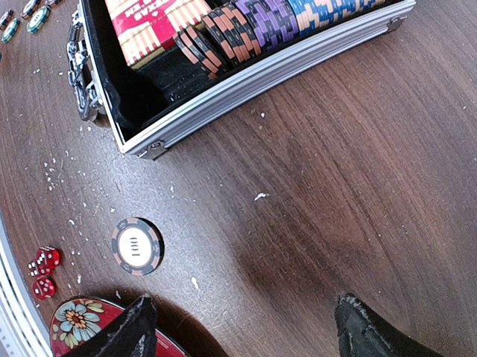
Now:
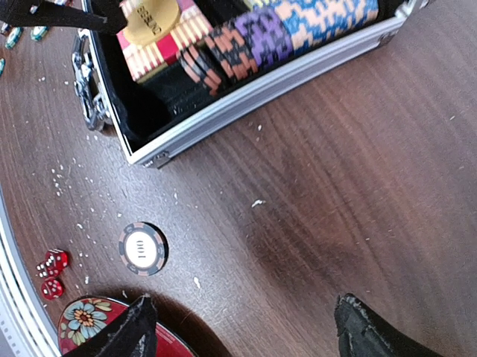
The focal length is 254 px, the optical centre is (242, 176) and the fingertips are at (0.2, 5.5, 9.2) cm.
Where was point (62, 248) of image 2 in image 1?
[54, 246]
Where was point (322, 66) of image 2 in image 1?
[329, 50]
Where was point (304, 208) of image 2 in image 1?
[311, 202]
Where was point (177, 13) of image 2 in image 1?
out of view
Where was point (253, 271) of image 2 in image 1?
[256, 271]
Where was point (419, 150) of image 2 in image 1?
[432, 141]
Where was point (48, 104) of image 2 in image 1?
[42, 96]
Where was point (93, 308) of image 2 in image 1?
[85, 309]
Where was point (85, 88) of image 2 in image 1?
[78, 76]
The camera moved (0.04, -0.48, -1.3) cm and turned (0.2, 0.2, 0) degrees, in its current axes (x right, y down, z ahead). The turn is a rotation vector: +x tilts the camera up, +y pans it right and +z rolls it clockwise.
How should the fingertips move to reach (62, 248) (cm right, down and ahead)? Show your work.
Same point in image 1: (54, 246)
Lens distortion: too large to triangulate
Depth by eye ≈ 18.2 cm
Right of the camera ≈ -16.1 cm
Down from the camera ≈ 6.5 cm
Offset = (right, down, depth) - fingertips = (-16.1, 6.5, 18.2) - (0.2, 5.5, 9.2) = (-16.3, 1.0, 9.0) cm
Is that point where the fingertips would close? no
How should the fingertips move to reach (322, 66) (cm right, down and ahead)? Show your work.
Same point in image 1: (329, 50)
Lens distortion: too large to triangulate
Depth by eye ≈ 14.4 cm
Right of the camera ≈ 5.1 cm
Down from the camera ≈ -7.0 cm
Offset = (right, down, depth) - fingertips = (5.1, -7.0, 14.4) - (0.2, 5.5, 9.2) = (4.9, -12.5, 5.2) cm
Is that point where the fingertips would close? no
